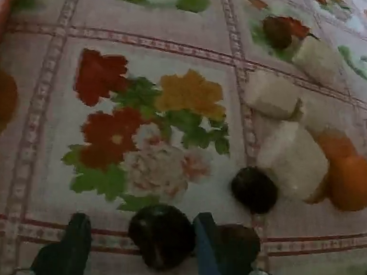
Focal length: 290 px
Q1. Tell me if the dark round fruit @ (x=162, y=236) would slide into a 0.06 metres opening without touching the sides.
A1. yes

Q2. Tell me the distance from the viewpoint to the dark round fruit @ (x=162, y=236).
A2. 4.4 inches

